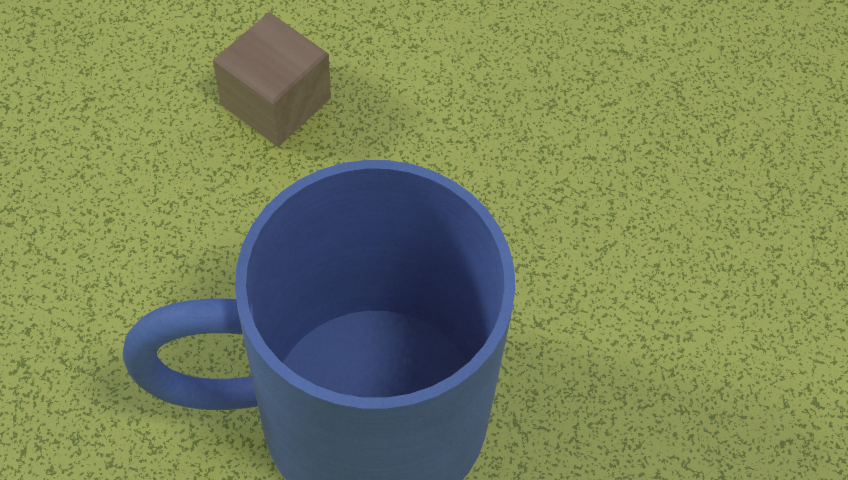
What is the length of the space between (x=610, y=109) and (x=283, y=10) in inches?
5.36

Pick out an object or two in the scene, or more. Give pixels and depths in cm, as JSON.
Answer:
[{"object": "block", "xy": [273, 78], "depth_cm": 46.4}]

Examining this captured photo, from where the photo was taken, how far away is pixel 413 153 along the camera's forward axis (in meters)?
0.486

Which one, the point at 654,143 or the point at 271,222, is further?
the point at 654,143

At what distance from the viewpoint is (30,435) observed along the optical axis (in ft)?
1.402

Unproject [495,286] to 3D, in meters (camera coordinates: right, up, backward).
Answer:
(0.021, -0.013, -0.372)

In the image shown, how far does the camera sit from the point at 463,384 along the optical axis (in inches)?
13.40

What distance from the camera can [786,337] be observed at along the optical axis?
0.454m

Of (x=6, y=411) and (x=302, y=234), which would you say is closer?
(x=302, y=234)

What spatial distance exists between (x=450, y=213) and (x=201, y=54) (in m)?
0.173

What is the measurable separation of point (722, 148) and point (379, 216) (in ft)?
0.539

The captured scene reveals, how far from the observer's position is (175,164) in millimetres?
480

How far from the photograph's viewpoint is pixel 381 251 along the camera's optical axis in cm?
41.2

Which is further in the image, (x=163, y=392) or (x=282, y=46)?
(x=282, y=46)

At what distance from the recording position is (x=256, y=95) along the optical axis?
0.464 metres

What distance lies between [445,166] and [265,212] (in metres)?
0.136

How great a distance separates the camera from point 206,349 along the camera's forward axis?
44.4 centimetres

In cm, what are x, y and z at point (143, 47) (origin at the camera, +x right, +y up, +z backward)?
(-11.0, 7.5, -50.6)
